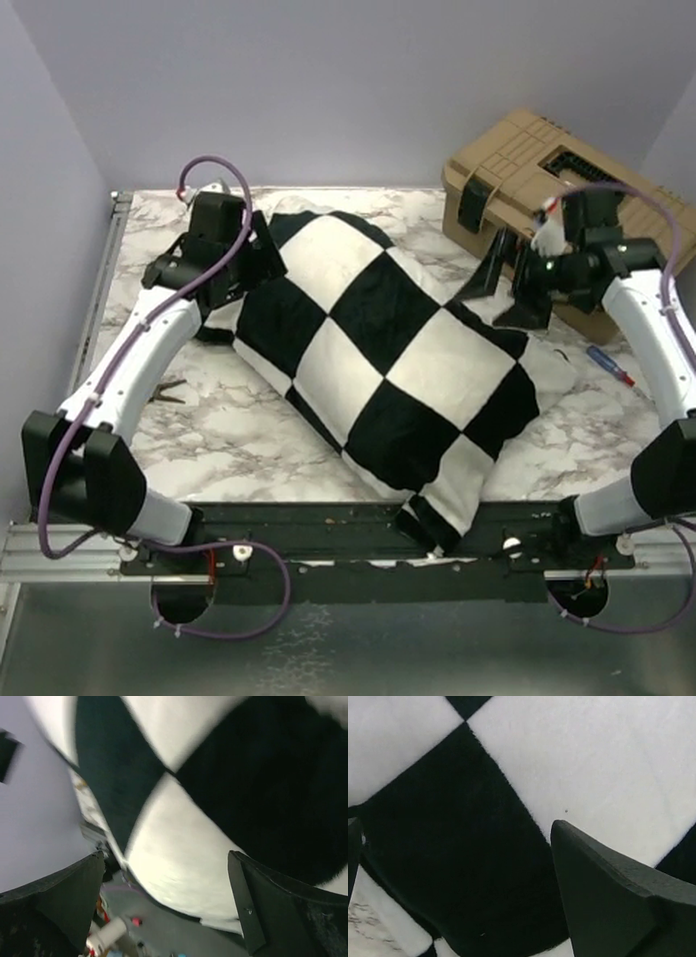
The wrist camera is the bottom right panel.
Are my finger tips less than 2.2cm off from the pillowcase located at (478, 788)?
No.
